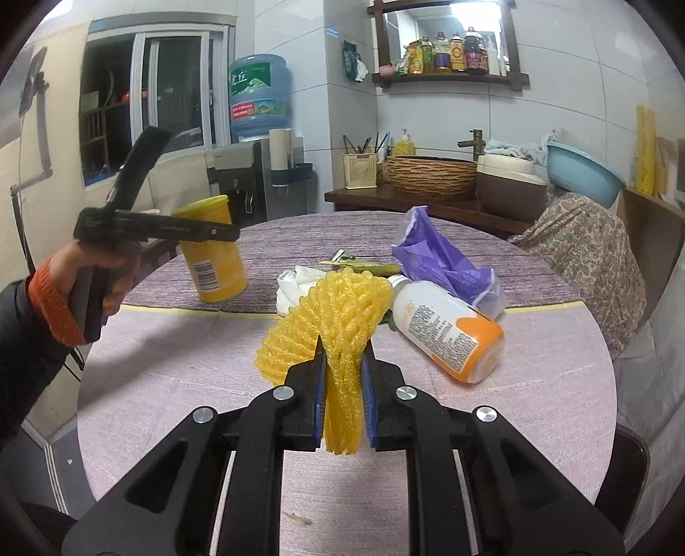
The camera is separated from point column 297, row 378 by 8.5 cm.
Point column 136, row 164 appears at a camera distance of 15.3 cm.
Point column 518, row 303 sits 30.1 cm from the camera.
